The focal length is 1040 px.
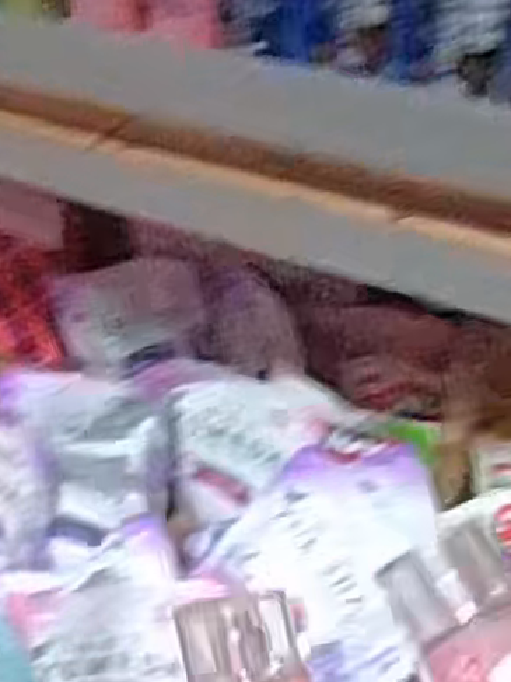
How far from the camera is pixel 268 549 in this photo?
0.766 meters

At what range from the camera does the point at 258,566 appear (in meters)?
0.768

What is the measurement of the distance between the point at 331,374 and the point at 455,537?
44.2cm

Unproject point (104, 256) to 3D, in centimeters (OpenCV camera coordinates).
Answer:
(-13.3, -7.4, 90.4)

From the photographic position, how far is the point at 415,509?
0.751 meters

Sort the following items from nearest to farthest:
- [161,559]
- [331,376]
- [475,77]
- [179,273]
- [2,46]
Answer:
[475,77] < [2,46] < [161,559] < [331,376] < [179,273]

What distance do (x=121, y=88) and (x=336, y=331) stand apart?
0.273m

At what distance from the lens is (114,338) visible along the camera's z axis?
87.7 cm

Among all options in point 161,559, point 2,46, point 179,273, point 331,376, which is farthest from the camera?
point 179,273

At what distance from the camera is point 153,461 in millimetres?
835

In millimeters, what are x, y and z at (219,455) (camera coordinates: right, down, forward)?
(-28, 89, 798)

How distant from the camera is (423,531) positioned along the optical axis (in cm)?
74.2

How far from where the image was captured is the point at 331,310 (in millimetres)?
813

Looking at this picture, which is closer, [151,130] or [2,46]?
[151,130]

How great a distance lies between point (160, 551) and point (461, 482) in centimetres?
21.8

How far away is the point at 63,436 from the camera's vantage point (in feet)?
2.603

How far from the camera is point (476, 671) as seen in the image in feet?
1.147

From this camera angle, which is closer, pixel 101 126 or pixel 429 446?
pixel 101 126

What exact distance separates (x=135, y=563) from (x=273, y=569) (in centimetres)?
11.1

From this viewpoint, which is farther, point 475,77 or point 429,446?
point 429,446

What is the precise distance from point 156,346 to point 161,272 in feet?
0.215

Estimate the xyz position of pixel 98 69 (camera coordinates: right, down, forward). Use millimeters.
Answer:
(-96, -166, 635)

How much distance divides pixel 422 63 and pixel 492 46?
36 mm
